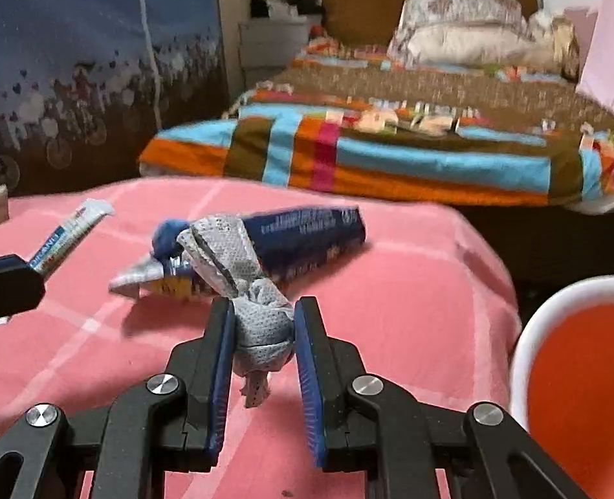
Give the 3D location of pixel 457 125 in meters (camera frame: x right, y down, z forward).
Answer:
(0.360, -0.279, 0.860)

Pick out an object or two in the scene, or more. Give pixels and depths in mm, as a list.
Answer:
- blue snack bag [295,243]: 222 mm
- blue wardrobe [36,20]: 719 mm
- knotted grey rag [256,331]: 121 mm
- striped bed [392,149]: 667 mm

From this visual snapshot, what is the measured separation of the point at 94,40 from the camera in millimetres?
937

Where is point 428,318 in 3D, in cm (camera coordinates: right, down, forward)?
(6.2, 3.6, 19.5)

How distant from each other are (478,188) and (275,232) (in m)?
0.534

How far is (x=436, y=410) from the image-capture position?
8.0 cm

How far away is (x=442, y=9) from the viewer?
1765 mm

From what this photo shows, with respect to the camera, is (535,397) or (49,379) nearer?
(49,379)

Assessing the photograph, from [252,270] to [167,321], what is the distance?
0.092m

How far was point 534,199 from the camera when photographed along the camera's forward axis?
2.024 ft

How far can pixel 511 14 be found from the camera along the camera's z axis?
5.312 feet

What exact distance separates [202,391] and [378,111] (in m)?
0.997

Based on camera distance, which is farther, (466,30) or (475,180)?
(466,30)

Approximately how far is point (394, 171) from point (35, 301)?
61.3cm

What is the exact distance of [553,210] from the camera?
2.027 ft

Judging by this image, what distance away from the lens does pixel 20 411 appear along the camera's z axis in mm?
144

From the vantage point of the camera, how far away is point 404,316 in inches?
7.76

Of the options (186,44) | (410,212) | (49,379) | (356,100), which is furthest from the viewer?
(186,44)
